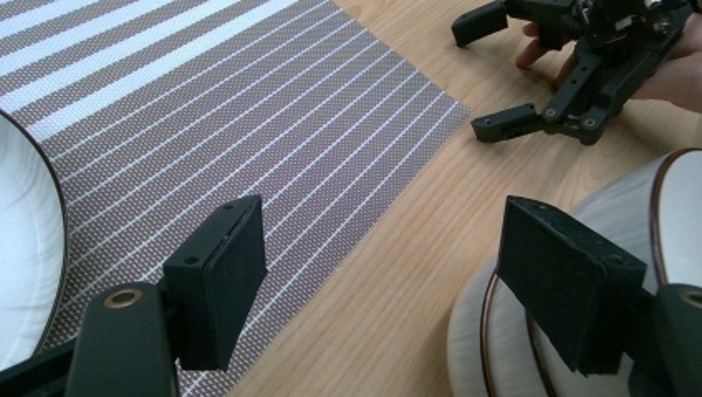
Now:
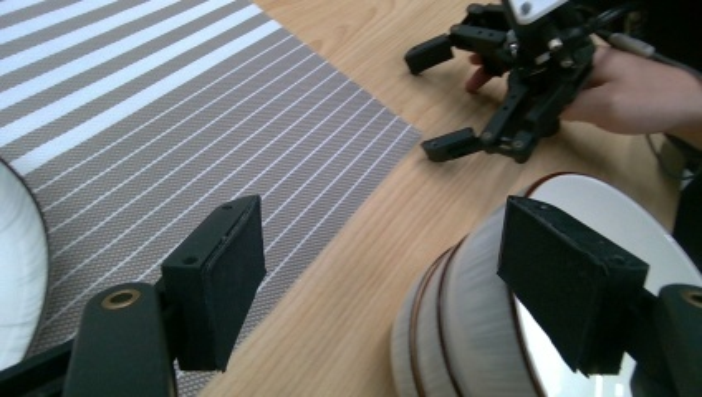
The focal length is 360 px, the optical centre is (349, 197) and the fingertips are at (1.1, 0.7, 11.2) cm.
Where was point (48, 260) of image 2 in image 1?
[65, 237]
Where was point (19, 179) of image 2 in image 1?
[34, 146]
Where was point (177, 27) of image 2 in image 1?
out of view
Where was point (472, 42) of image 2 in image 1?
[532, 8]
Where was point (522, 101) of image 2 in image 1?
[593, 74]
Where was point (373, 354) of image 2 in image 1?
[420, 353]
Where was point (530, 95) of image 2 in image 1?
[602, 67]
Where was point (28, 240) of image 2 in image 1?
[44, 214]
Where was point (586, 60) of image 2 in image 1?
[679, 25]
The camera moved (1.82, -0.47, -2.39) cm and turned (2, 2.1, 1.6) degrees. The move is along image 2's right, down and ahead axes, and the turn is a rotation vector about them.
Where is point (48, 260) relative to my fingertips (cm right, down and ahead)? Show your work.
Match in image 1: (65, 237)
Lens distortion: small
Without the rotation = (65, 237) rotated by (-2, -2.1, -1.6) degrees = (43, 260)
Shift in x = 43 - 48 = -5 px, too small to triangulate
Estimated depth ~ 15.5 cm
Right of the camera = (x - centre x) * depth / focal length = (48 - 349) * 15.5 / 360 = -13.0 cm
Down from the camera = (y - centre y) * depth / focal length = (260 - 197) * 15.5 / 360 = 2.7 cm
From the fingertips = (right, down, depth) - fingertips = (-13.0, 2.7, 15.5) - (1.1, 0.7, 11.2) = (-14.1, 2.0, 4.3) cm
Between the fingers? no
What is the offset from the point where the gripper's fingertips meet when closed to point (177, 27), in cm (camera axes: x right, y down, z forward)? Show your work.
Match in image 1: out of view, so can't triangulate
Estimated depth ~ 27.3 cm
Right of the camera ~ -13.2 cm
Down from the camera ~ -13.1 cm
From the fingertips = (right, down, depth) - fingertips = (-13.2, -13.1, 27.3) - (1.1, 0.7, 11.2) = (-14.3, -13.8, 16.1) cm
Between the fingers? no
